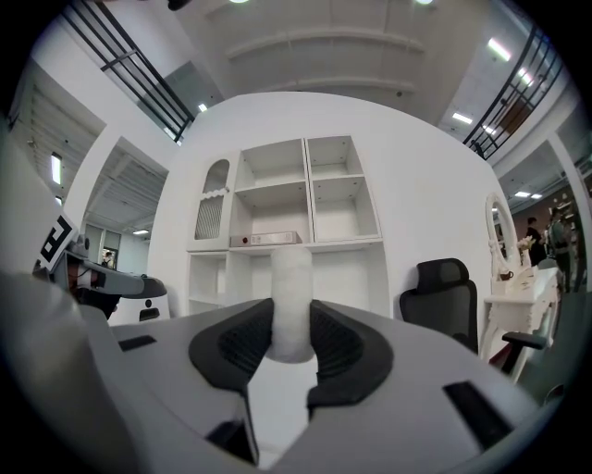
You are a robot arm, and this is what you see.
how far is pixel (319, 268) from the small white cylinder at pixel (290, 294) in real life
[millimetres]
=> The estimated distance from pixel (319, 268) to the small white cylinder at pixel (290, 294) is 715 mm.
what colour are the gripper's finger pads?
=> The finger pads are black.
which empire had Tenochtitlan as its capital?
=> The Aztec Empire
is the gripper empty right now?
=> No, it's holding something.
From the camera, how far is the small white cylinder at pixel (290, 294) (millimetres)?
=> The small white cylinder at pixel (290, 294) is at a depth of 102 mm.
Is distance camera to pixel (239, 131) smaller than 800 mm?
=> no
Let me know the depth of the spot at pixel (267, 240). [millimetres]
=> Relative to the camera, the spot at pixel (267, 240) sits at a depth of 613 mm.
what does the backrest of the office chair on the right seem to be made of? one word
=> Mesh
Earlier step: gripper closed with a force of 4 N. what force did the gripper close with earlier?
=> It closed with a force of 4 N.
